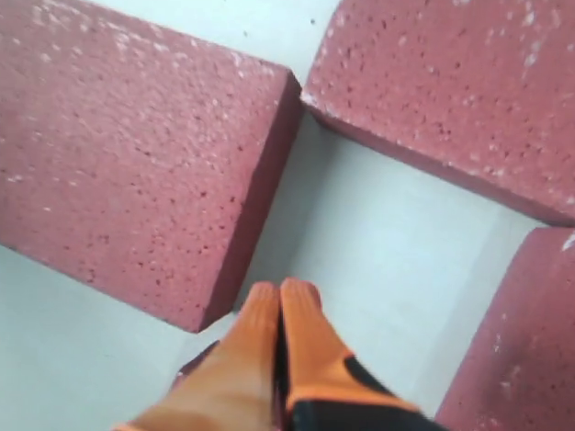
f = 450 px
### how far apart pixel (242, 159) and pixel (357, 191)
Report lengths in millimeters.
approx. 68mm

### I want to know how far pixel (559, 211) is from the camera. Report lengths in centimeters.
approx. 16.4cm

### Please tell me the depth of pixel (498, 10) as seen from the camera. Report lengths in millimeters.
approx. 165mm

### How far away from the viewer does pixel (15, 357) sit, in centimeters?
approx. 26.8cm

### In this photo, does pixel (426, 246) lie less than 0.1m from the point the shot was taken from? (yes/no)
no

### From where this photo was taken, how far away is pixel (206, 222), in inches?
approx. 7.6in

